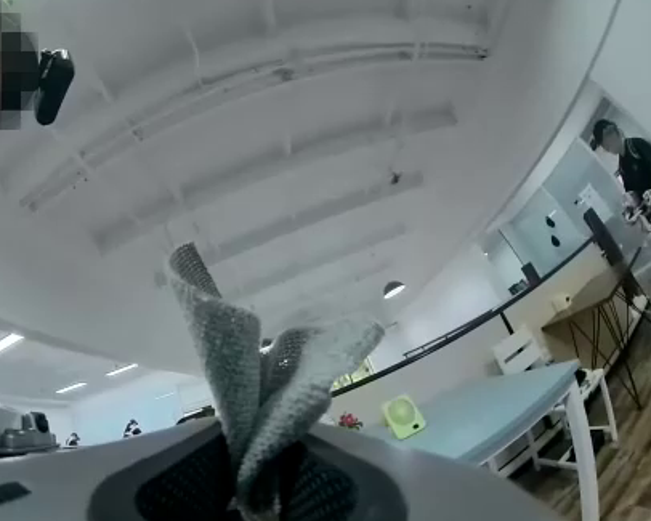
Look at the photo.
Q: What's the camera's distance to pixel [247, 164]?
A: 276.5 cm.
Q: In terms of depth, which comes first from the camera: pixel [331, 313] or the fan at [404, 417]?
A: The fan at [404, 417].
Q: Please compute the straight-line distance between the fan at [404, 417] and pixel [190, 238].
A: 340.1 cm.
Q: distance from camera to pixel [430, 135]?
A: 381.8 cm.
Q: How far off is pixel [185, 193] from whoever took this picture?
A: 255.6 cm.
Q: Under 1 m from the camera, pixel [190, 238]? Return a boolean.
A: False
